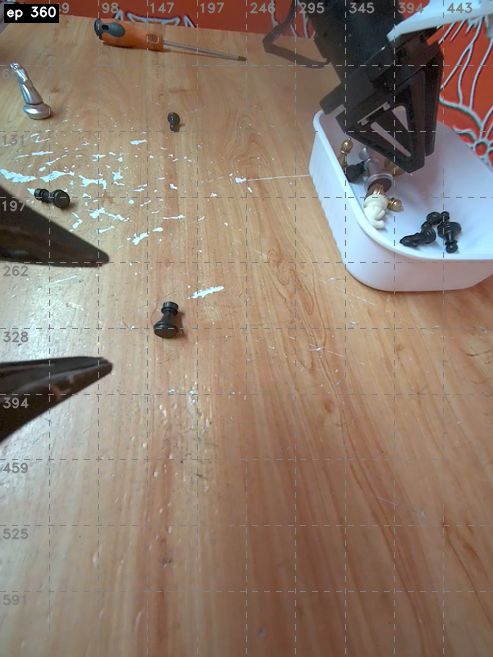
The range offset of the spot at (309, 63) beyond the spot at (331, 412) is 0.335 meters.
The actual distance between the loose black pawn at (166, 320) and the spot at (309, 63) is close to 0.665 meters.
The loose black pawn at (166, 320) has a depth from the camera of 0.218 meters.
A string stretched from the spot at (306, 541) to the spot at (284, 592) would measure 0.026 meters.
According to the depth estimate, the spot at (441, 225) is 0.307 meters from the camera.
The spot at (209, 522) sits 0.174 meters from the camera.
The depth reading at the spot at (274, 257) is 0.280 meters.
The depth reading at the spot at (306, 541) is 0.173 meters.
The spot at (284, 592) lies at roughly 0.162 meters from the camera.
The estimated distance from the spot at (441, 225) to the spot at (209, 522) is 0.355 meters.
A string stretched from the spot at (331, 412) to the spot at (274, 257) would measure 0.156 meters.
